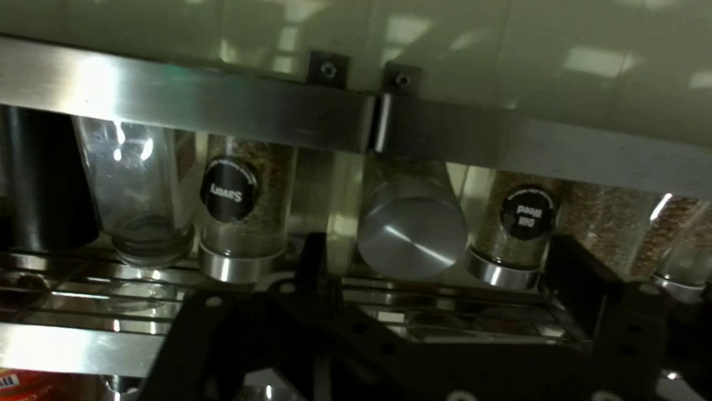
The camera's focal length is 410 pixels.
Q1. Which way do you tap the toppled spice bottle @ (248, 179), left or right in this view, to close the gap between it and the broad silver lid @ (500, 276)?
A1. Right

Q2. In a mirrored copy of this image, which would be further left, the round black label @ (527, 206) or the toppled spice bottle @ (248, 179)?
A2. The round black label

